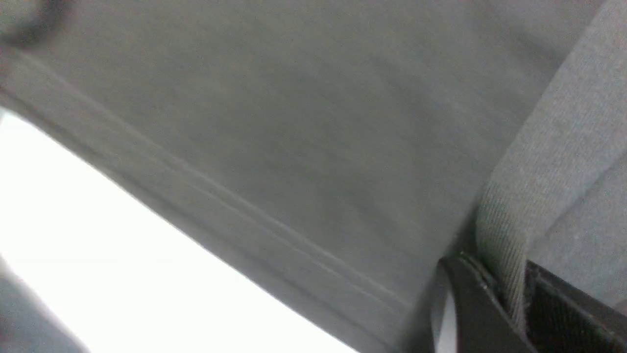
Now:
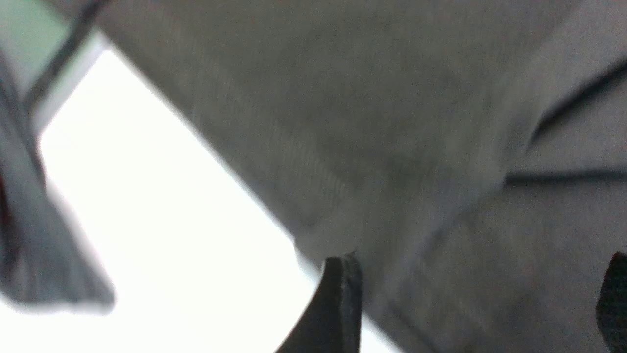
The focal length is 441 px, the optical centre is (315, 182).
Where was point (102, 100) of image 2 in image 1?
[24, 177]
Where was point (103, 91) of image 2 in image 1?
[22, 170]
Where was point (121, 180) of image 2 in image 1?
[56, 244]
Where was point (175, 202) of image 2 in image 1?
[107, 252]
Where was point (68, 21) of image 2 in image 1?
out of view
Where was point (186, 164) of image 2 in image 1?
[109, 216]
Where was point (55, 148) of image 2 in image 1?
out of view
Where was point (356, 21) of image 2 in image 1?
[221, 58]
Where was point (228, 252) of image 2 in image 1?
[163, 285]
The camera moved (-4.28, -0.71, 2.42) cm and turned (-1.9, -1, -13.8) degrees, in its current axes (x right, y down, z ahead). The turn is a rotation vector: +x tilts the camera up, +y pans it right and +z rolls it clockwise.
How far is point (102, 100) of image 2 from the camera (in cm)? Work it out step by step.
In image 1: (24, 177)
Lens distortion: small
With the camera's turn undone = (24, 177) rotated by (1.9, 1, 13.8) degrees = (45, 95)
Disparity in x = 45 - 102 = -57 px
Pixels from centre = 45 - 315 = -270 px
Depth = (focal length * move right - pixels from centre * move ahead) / disparity = (441 * (-4.28) - (-270) * 2.42) / (-57) = (-1887.48 - (-653.4)) / (-57) = -1234.08 / (-57) = 21.7 cm
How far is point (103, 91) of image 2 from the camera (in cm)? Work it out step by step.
In image 1: (22, 170)
Lens distortion: small
With the camera's turn undone = (22, 170) rotated by (1.9, 1, 13.8) degrees = (45, 88)
Disparity in x = 45 - 103 = -58 px
Pixels from centre = 45 - 315 = -270 px
Depth = (focal length * move right - pixels from centre * move ahead) / disparity = (441 * (-4.28) - (-270) * 2.42) / (-58) = (-1887.48 - (-653.4)) / (-58) = -1234.08 / (-58) = 21.3 cm
